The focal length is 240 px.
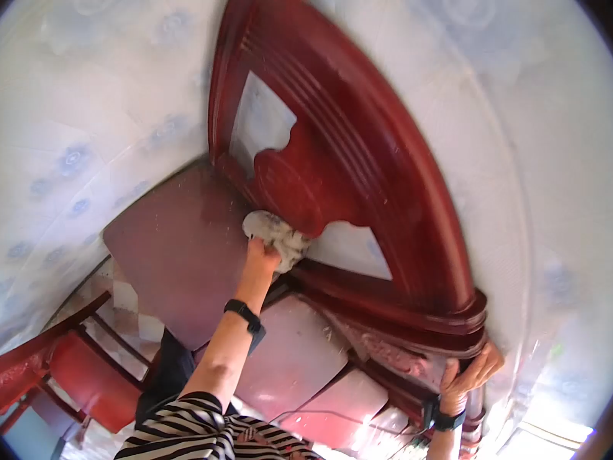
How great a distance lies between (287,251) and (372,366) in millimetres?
513

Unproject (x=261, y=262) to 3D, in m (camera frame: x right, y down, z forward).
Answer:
(-0.081, 0.059, 0.418)

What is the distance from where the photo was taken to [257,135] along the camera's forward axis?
0.50 meters

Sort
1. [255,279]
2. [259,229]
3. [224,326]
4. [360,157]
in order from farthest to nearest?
[259,229] > [255,279] > [224,326] > [360,157]

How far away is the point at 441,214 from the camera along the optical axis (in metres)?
0.19

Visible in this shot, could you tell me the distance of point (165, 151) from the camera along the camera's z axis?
1.355 ft

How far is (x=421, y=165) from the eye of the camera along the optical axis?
0.18m

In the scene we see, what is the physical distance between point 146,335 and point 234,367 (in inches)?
48.07

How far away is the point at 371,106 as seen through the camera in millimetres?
166

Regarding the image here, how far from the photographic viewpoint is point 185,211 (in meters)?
0.56

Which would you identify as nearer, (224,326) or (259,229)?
(224,326)

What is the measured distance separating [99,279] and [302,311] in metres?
1.00

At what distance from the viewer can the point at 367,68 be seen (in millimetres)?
156

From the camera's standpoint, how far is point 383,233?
240mm

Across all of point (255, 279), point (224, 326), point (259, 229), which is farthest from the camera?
point (259, 229)

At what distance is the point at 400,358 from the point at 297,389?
1.413 feet

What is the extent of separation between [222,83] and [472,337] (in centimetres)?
43.9

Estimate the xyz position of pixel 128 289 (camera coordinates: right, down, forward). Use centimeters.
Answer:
(-81.5, 28.0, 82.9)

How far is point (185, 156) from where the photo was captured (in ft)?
1.72

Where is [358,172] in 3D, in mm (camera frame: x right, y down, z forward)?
(50, -55, 218)

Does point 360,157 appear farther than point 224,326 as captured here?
No

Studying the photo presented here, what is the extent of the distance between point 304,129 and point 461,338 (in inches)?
11.70
